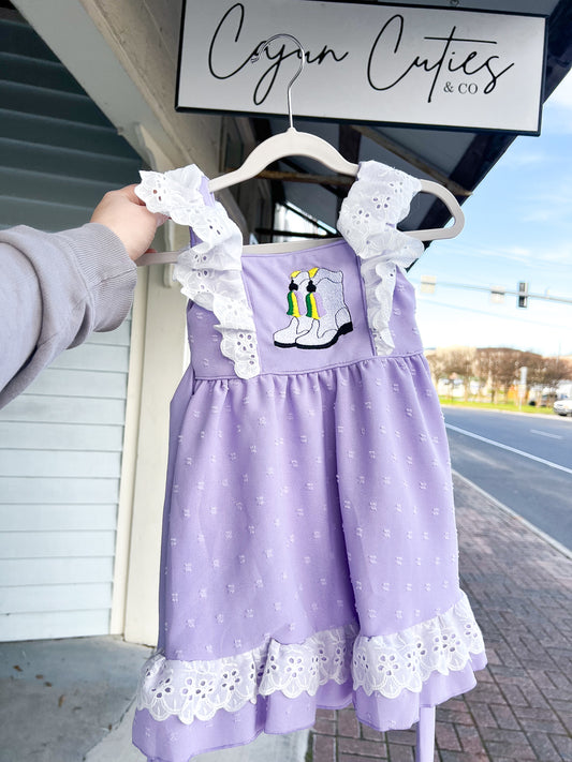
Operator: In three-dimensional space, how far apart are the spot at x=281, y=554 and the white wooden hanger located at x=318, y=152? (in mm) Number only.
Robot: 340
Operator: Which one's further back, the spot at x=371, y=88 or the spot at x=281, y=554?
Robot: spot at x=371, y=88
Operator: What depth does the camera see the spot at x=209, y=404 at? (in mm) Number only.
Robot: 662
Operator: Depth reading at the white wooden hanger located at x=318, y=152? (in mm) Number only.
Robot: 655
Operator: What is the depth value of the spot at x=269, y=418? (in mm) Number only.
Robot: 652
